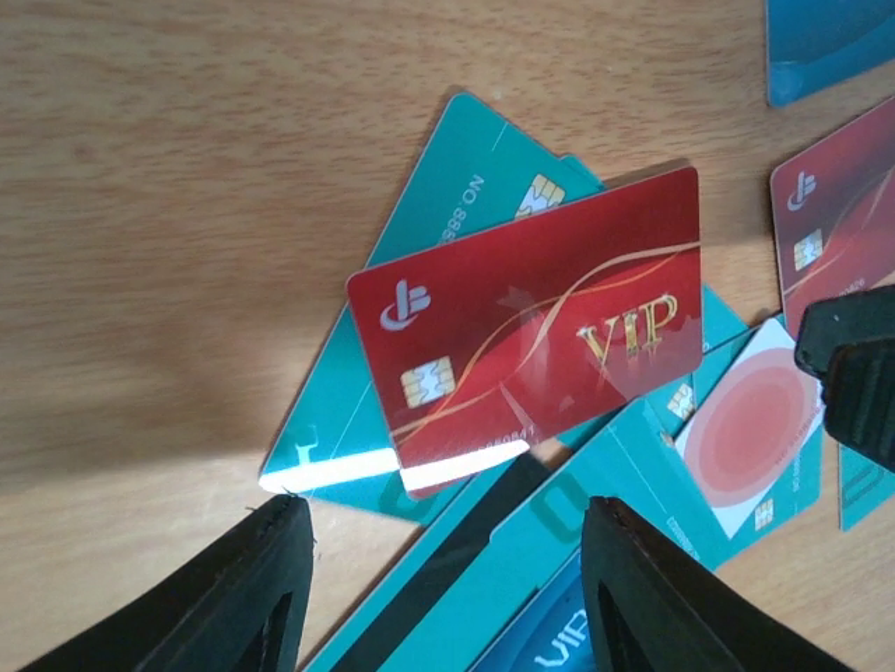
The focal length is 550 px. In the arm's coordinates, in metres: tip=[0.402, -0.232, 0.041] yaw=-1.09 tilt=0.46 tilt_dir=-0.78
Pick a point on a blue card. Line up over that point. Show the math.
Blue card: pixel (825, 42)
Going straight down, the gripper lands at: (395, 453)
Gap right in the picture ≈ 0.110 m
Gap up in the picture ≈ 0.088 m
Picture right, in the arm's axes = (cos(yaw), sin(yaw)) = (cos(-1.09), sin(-1.09)) = (0.462, -0.887)
Picture up, in the arm's axes = (-sin(yaw), cos(yaw)) = (0.887, 0.462)
Move = gap right · picture right + gap up · picture up = 0.110 · (0.462, -0.887) + 0.088 · (0.887, 0.462) = (0.129, -0.057) m
Goal = tip + move = (0.402, -0.232) + (0.129, -0.057) = (0.531, -0.289) m
Distance to move = √(0.129² + (-0.057)²) = 0.141 m
Already lined up (within 0.02 m)? 0.141 ≥ 0.02, so no
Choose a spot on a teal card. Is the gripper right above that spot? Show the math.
Teal card: pixel (864, 483)
Going straight down, the gripper lands at: (395, 453)
Gap right in the picture ≈ 0.185 m
Gap up in the picture ≈ -0.056 m
Picture right, in the arm's axes = (cos(yaw), sin(yaw)) = (cos(-1.09), sin(-1.09)) = (0.462, -0.887)
Picture up, in the arm's axes = (-sin(yaw), cos(yaw)) = (0.887, 0.462)
Move = gap right · picture right + gap up · picture up = 0.185 · (0.462, -0.887) + (-0.056) · (0.887, 0.462) = (0.036, -0.190) m
Goal = tip + move = (0.402, -0.232) + (0.036, -0.190) = (0.438, -0.422) m
Distance to move = √(0.036² + (-0.190)²) = 0.193 m
Lined up (within 0.02 m)? 0.193 ≥ 0.02, so no
